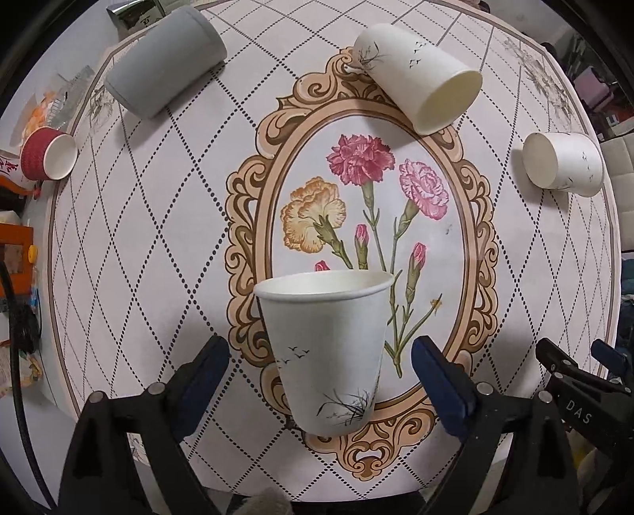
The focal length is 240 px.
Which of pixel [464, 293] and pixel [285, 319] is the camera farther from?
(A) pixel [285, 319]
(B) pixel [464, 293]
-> B
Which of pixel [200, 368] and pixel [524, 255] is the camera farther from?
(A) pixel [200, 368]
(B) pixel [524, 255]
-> B
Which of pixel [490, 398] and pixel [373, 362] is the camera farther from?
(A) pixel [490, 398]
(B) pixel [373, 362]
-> B
